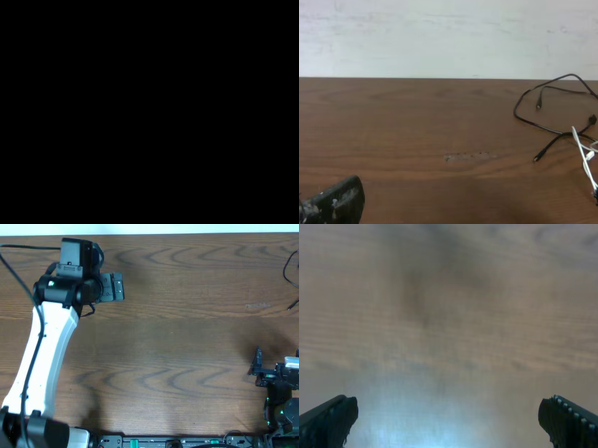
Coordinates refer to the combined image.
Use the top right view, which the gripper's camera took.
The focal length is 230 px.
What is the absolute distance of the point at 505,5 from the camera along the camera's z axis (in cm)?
53.6

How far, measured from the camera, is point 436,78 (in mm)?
624

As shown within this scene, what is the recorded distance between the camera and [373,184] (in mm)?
318

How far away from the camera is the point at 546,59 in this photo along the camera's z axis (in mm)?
601

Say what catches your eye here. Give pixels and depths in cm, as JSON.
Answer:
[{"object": "white wall", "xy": [449, 31], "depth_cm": 56.4}]

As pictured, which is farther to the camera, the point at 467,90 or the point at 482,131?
the point at 467,90

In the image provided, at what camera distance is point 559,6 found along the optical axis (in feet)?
1.756

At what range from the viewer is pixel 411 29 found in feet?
1.843

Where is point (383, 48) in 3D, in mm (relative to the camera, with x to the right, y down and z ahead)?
(-153, -152, 584)

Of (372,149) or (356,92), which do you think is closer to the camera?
(372,149)

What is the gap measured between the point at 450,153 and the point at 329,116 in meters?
0.249

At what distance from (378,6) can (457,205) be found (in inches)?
18.15

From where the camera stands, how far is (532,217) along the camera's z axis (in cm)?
26.7

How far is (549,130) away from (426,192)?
255 millimetres

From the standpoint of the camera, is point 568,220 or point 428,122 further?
point 428,122

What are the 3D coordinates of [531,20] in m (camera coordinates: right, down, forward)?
(0.204, -0.224, 0.553)

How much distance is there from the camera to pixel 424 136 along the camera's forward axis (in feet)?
1.336

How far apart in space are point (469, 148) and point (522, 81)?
1.078 feet
